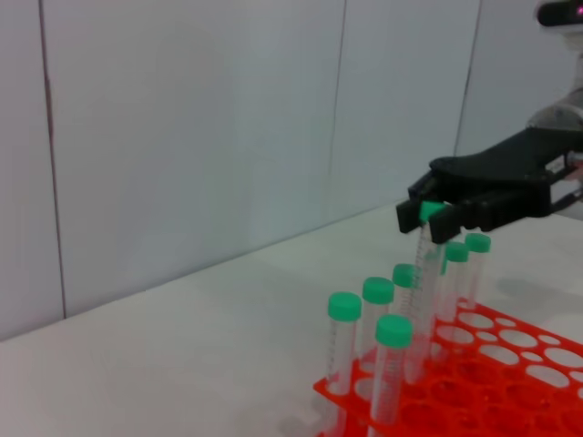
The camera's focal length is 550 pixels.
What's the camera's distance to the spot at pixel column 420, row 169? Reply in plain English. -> Around 97.0 centimeters.
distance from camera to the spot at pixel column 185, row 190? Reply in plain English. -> That's 60.3 centimeters.
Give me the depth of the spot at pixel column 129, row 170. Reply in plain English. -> Estimated at 54.6 centimeters.
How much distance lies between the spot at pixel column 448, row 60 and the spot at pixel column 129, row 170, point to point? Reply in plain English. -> The distance is about 61.4 centimeters.
